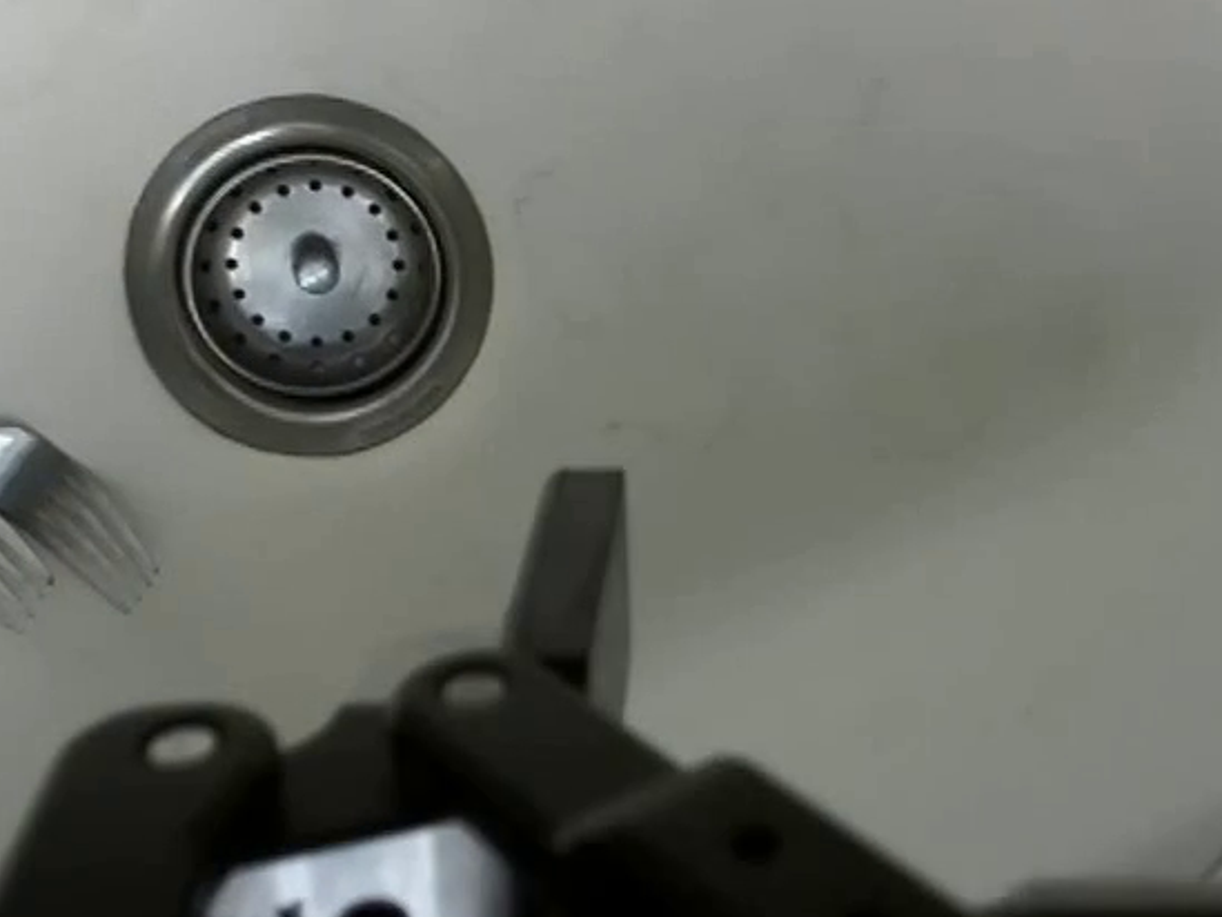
The width across the drain at (x=308, y=245) works out to 113 millimeters.
The range from the camera to the drain at (x=308, y=245) is 518 millimeters.
